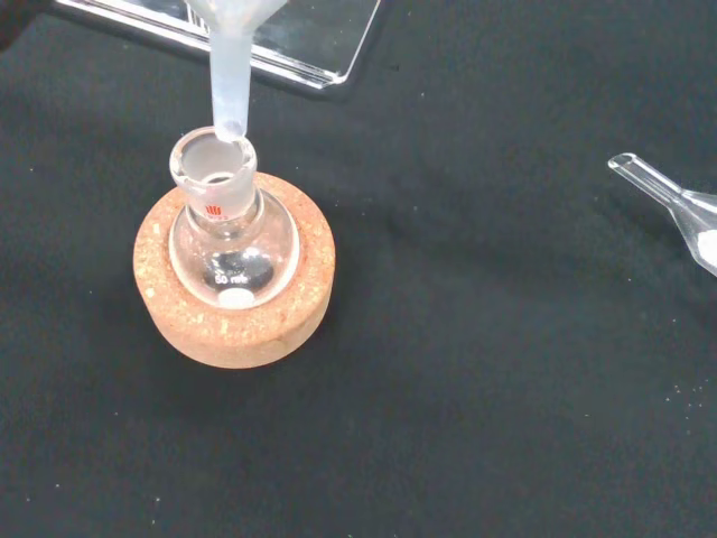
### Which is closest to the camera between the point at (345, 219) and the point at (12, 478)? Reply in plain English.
That would be the point at (12, 478).

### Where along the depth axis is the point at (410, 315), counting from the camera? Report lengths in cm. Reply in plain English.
About 30.1 cm from the camera.

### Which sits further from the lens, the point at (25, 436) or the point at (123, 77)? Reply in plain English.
The more distant is the point at (123, 77).

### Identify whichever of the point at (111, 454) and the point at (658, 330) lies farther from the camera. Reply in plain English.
the point at (658, 330)

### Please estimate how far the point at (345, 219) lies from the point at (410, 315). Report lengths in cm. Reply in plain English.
I'd say 5.6 cm.

